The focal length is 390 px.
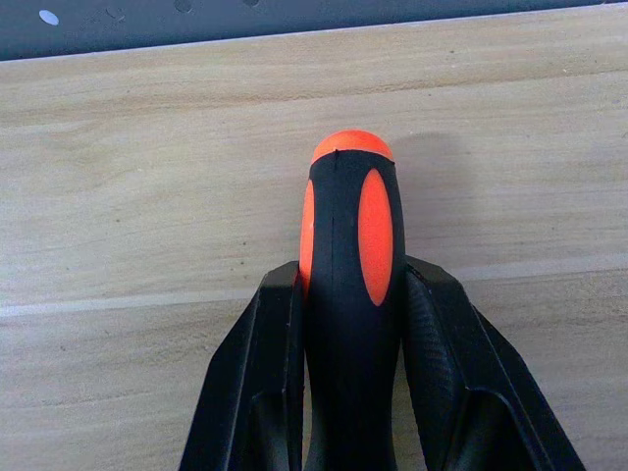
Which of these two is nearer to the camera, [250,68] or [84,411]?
[84,411]

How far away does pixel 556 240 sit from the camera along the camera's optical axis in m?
0.110

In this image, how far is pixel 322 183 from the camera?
0.291ft

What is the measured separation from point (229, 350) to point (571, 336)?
8.8 centimetres

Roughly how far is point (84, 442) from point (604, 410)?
0.128m

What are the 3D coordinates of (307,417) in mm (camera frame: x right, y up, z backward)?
(-1, -41, -88)

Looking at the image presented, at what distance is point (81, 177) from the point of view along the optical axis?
12.7 cm

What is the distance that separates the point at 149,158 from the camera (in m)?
0.128

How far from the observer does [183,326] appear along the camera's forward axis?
0.346 ft

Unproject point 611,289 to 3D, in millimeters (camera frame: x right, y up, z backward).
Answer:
(81, -14, -103)

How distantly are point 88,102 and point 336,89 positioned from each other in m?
0.091

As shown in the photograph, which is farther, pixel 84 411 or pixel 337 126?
pixel 337 126

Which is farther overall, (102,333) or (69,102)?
(69,102)

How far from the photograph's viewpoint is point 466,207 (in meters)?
0.114

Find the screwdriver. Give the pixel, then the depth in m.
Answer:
(347,244), 0.081 m

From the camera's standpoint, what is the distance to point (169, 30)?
0.155 metres

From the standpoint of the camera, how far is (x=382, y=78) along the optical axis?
136mm

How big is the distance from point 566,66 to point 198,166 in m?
0.132
